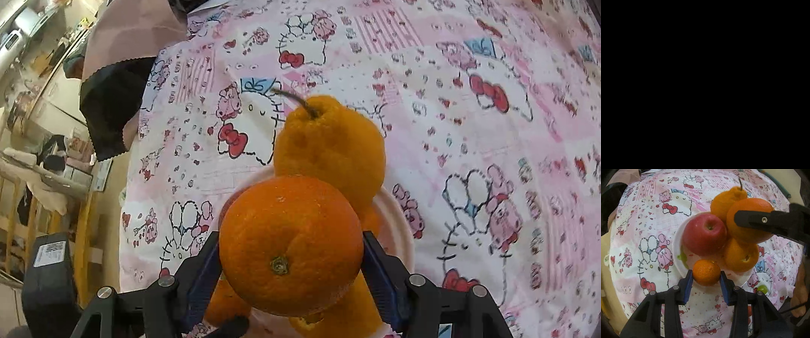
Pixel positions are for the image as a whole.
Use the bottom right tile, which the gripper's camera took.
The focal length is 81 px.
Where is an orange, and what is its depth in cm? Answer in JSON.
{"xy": [748, 206], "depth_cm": 7.2}
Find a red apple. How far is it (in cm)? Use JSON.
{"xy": [704, 234], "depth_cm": 12.2}
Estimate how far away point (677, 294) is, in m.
0.068
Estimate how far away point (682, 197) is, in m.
0.201
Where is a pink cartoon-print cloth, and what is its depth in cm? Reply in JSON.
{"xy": [650, 223], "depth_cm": 16.2}
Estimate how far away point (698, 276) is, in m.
0.108
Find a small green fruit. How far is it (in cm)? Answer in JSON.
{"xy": [762, 288], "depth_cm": 16.9}
